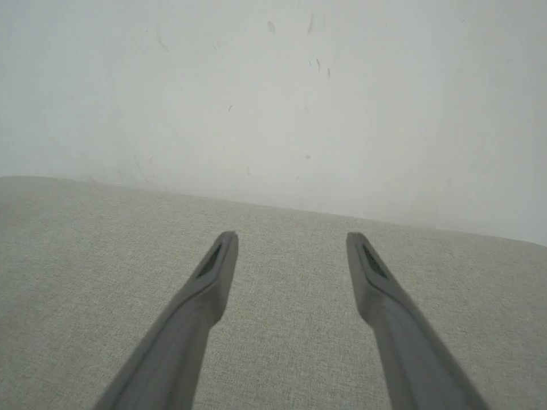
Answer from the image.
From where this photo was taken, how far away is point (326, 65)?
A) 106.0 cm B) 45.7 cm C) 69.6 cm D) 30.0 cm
B
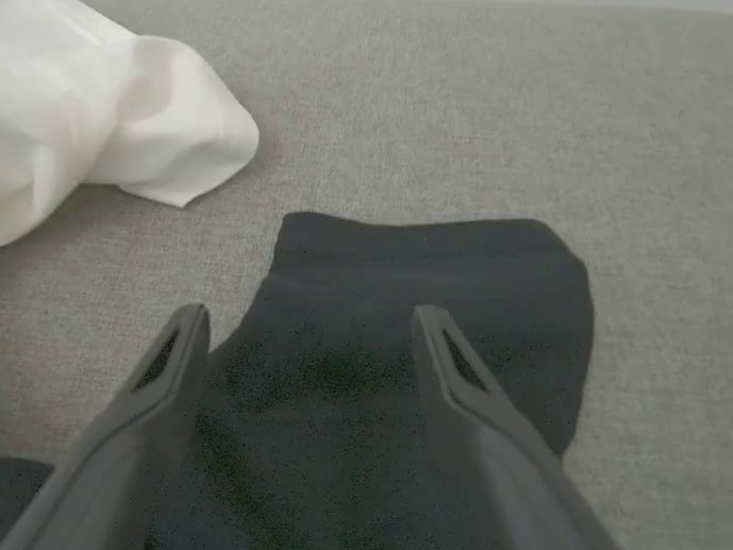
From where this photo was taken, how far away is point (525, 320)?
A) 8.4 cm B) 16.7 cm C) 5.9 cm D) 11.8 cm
B
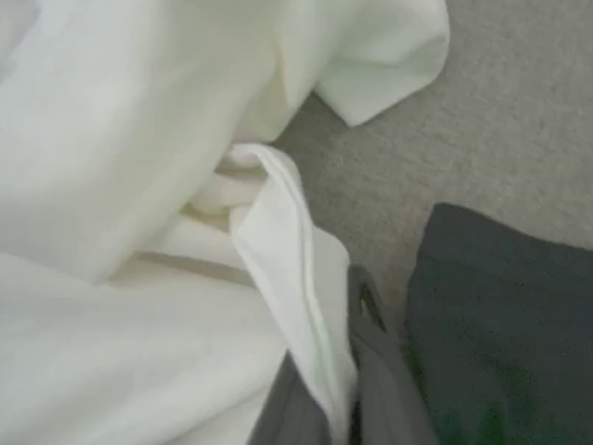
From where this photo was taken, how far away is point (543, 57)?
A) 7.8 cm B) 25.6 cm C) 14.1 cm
C
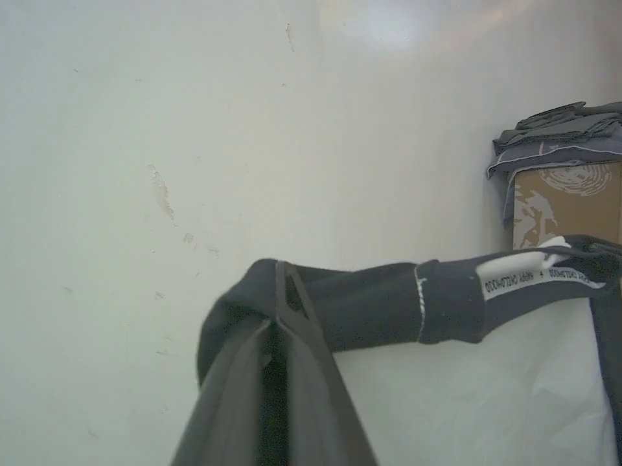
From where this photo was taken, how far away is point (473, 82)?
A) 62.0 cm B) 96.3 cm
B
